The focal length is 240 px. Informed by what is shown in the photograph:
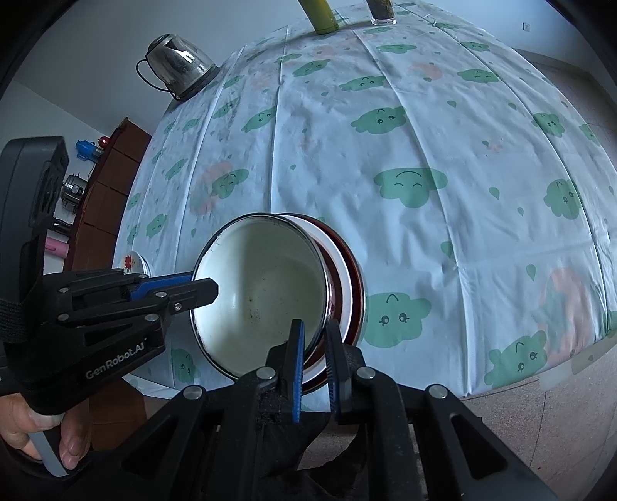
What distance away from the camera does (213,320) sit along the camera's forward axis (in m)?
0.162

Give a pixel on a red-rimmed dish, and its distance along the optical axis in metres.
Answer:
[353,285], 0.127 metres

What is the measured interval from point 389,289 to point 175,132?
606 millimetres

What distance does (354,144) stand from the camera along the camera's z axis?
23.1 cm

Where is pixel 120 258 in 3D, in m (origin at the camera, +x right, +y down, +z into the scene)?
(-0.429, -0.016, 0.406)

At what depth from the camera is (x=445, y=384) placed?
0.145 m

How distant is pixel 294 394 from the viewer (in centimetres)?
7.0

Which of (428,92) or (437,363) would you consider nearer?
(437,363)

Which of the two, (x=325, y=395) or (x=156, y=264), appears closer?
(x=325, y=395)

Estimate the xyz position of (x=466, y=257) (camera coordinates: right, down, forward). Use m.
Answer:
(0.125, -0.006, 0.162)

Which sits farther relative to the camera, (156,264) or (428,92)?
(156,264)

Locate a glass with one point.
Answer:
(381, 12)

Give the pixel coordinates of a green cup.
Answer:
[319, 14]

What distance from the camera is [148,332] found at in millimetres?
85

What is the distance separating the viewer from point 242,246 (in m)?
0.164

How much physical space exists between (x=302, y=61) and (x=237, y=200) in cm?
32.2

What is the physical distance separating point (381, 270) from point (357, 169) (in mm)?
106

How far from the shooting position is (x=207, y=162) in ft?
1.102

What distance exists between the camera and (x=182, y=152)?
0.396 m

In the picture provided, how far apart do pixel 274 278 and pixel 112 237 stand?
213.6cm
